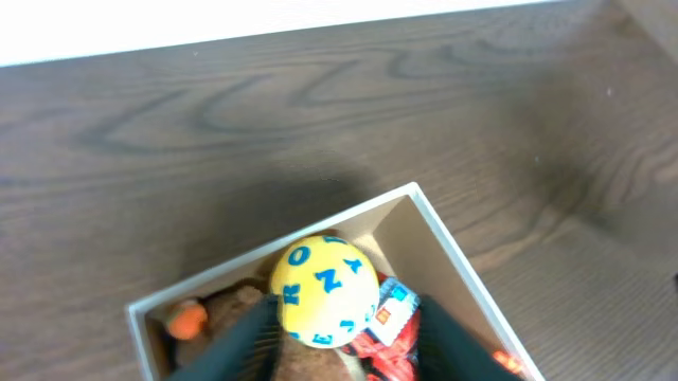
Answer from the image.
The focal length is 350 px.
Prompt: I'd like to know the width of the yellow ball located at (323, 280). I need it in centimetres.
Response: 6.4

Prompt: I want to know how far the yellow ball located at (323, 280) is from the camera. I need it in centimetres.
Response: 19.5

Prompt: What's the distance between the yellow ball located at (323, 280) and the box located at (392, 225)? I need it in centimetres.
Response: 9.6

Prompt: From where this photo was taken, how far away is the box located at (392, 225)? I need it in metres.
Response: 0.274

